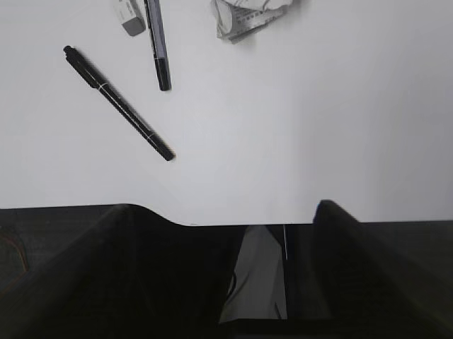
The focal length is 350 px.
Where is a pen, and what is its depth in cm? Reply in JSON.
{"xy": [74, 58], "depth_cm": 30.9}
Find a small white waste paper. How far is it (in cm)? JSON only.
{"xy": [239, 18], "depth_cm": 28.1}
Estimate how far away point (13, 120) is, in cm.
34.0
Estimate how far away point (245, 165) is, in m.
0.302
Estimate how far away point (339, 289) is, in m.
0.100
